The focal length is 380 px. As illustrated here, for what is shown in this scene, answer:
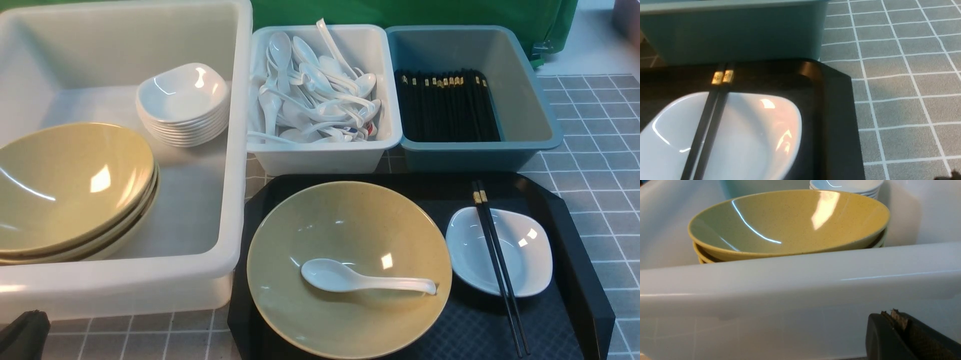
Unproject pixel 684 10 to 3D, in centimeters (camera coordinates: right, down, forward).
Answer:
(-10.5, -7.3, 36.8)

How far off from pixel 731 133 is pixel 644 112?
0.362 feet

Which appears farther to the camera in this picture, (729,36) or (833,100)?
(729,36)

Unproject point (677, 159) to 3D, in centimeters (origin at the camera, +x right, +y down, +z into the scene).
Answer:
(-9.6, 5.4, 30.9)

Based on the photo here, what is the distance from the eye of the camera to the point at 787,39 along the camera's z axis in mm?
404

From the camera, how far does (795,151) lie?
0.276 metres

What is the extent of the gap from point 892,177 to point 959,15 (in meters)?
0.291

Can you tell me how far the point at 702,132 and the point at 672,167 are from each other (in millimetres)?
35

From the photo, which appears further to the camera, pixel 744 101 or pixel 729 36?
pixel 729 36

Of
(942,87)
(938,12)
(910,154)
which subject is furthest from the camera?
(938,12)

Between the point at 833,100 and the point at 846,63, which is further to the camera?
the point at 846,63

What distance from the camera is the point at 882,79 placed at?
15.43 inches

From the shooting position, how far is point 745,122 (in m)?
0.324

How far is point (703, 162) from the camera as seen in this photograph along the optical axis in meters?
0.278

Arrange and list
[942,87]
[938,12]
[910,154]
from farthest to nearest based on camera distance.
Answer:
1. [938,12]
2. [942,87]
3. [910,154]

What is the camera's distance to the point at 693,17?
1.247 feet

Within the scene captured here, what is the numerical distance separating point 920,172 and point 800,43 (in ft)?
0.624

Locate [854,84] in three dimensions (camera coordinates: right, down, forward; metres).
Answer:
(0.056, -0.006, 0.390)

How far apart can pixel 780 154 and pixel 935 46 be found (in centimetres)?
24.5

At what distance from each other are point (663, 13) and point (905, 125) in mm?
245

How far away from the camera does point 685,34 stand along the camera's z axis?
0.399 m

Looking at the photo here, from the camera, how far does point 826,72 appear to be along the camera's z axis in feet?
1.178

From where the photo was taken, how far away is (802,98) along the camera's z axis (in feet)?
1.217
